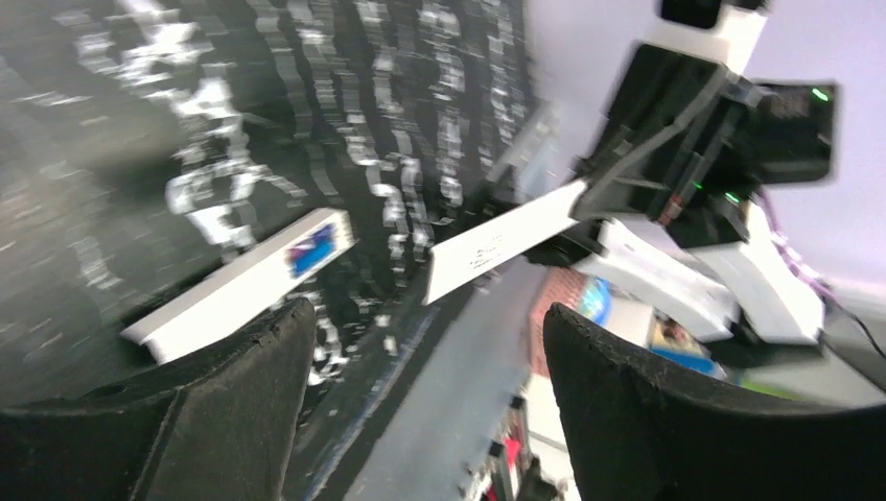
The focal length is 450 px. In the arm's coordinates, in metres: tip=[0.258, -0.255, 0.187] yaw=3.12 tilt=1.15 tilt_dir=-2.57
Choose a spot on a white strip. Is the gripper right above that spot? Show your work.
White strip: at (493, 242)
Where the gripper would land: (134, 236)
Gap right in the image: about 0.069 m
Gap up in the image: about 0.002 m
Image right, in the arm's axes = (cos(yaw), sin(yaw)) = (cos(3.12), sin(3.12)) = (-1.000, 0.022)
Image up, in the arm's axes = (-sin(yaw), cos(yaw)) = (-0.022, -1.000)
Move = gap right * image right + gap up * image up = 0.069 * (-1.000, 0.022) + 0.002 * (-0.022, -1.000) = (-0.069, 0.000) m
New position = tip + move = (0.258, -0.255) + (-0.069, 0.000) = (0.189, -0.255) m
Length of the move = sqrt((-0.069)^2 + 0.000^2) = 0.069 m
Lined up (within 0.02 m)? 0.069 >= 0.02, so no
